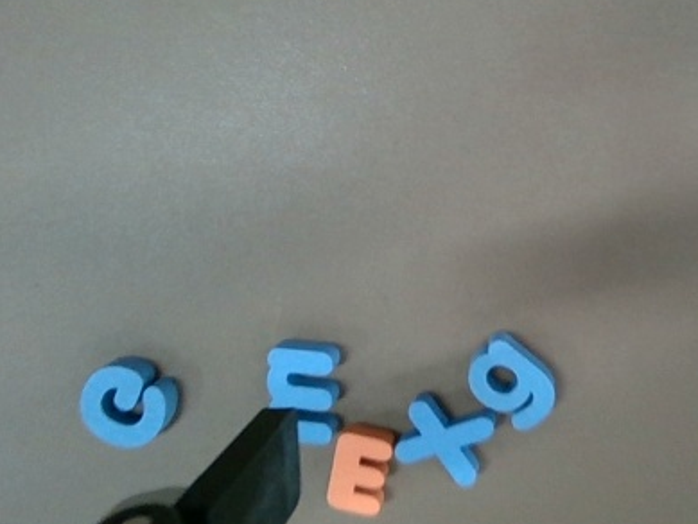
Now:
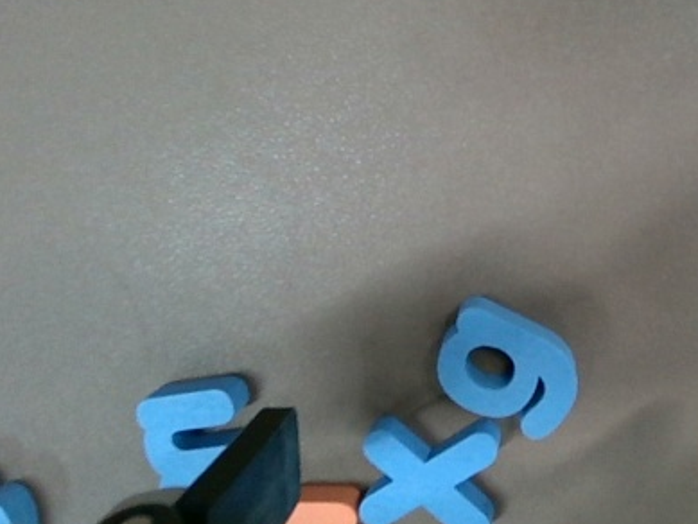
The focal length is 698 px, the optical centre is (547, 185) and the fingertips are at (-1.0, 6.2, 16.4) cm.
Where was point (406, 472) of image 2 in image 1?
[430, 431]
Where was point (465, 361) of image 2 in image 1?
[487, 372]
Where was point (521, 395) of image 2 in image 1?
[516, 400]
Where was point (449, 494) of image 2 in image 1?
[455, 451]
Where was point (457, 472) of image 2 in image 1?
[463, 439]
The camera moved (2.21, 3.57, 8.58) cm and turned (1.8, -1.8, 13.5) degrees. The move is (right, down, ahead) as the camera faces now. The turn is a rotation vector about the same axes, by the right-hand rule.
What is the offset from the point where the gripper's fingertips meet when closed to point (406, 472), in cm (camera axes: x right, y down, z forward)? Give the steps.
Match in image 1: (430, 431)
Lens distortion: small
With the camera's turn undone = (430, 431) rotated by (-1.8, 1.8, -13.5) degrees = (515, 473)
Shift in x = 515 - 406 = 109 px
Pixels from centre = 515 - 547 = -32 px
Depth = (focal length * move right - pixels from centre * move ahead) / shift = (698 * 2.21 - (-32) * 8.58) / 109 = (1542.58 - (-274.56)) / 109 = 1817.14 / 109 = 16.7 cm
Right of the camera = (x - centre x) * depth / focal length = (406 - 547) * 16.7 / 698 = -3.4 cm
Down from the camera = (y - centre y) * depth / focal length = (472 - 185) * 16.7 / 698 = 6.9 cm
Offset = (right, down, depth) - fingertips = (-3.4, 6.9, 16.7) - (-1.0, 6.2, 16.4) = (-2.4, 0.7, 0.3) cm
If I closed now, would that point be between the fingertips? maybe
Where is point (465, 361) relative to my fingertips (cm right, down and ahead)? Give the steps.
Match in image 1: (487, 372)
Lens distortion: small
With the camera's turn undone = (487, 372) rotated by (-1.8, 1.8, -13.5) degrees = (557, 402)
Shift in x = 557 - 465 = 92 px
Pixels from centre = 557 - 547 = 10 px
Depth = (focal length * move right - pixels from centre * move ahead) / shift = (698 * 2.21 - 10 * 8.58) / 92 = (1542.58 - 85.8) / 92 = 1456.78 / 92 = 15.8 cm
Right of the camera = (x - centre x) * depth / focal length = (465 - 547) * 15.8 / 698 = -1.9 cm
Down from the camera = (y - centre y) * depth / focal length = (361 - 185) * 15.8 / 698 = 4.0 cm
Offset = (right, down, depth) - fingertips = (-1.9, 4.0, 15.8) - (-1.0, 6.2, 16.4) = (-0.9, -2.2, -0.6) cm
If I closed now, would that point be between the fingertips? no
